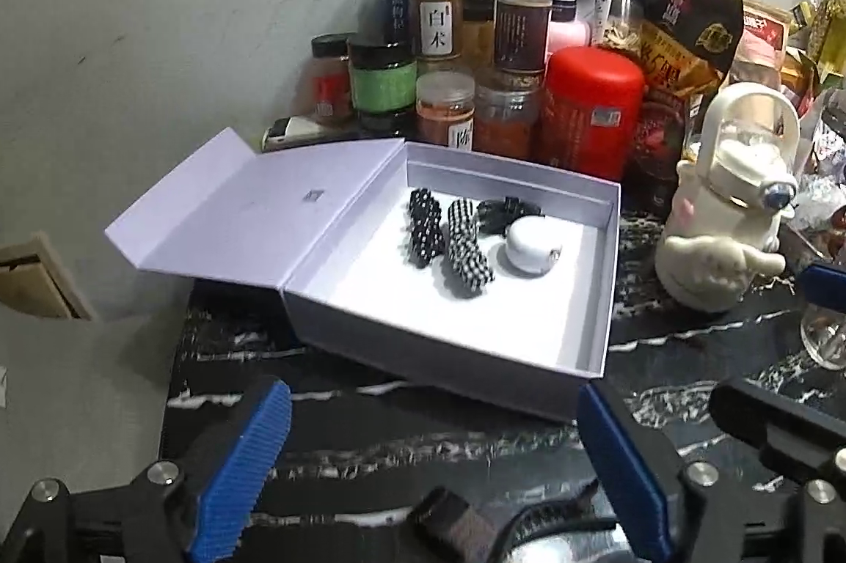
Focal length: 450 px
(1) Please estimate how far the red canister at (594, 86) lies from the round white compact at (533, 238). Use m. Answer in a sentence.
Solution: Measured in 3D, the distance from the red canister at (594, 86) to the round white compact at (533, 238) is 0.157 m.
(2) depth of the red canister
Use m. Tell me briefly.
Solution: The camera depth at the red canister is 0.378 m.
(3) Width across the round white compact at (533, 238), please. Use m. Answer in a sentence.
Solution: Side to side, the width of the round white compact at (533, 238) is about 0.048 m.
